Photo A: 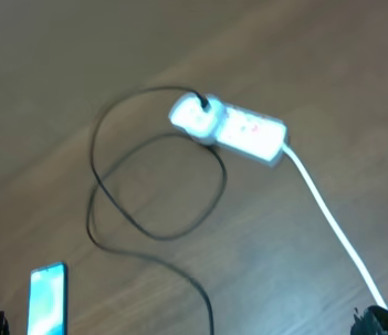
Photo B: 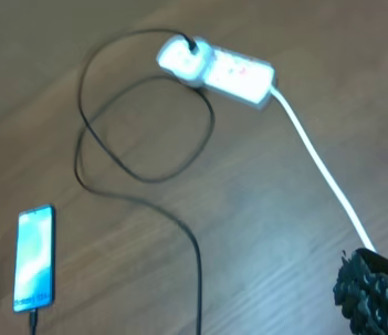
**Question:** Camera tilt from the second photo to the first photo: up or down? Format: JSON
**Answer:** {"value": "up"}

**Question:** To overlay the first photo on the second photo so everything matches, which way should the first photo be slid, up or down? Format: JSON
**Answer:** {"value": "up"}

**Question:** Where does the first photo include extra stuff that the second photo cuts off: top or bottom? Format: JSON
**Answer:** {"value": "top"}

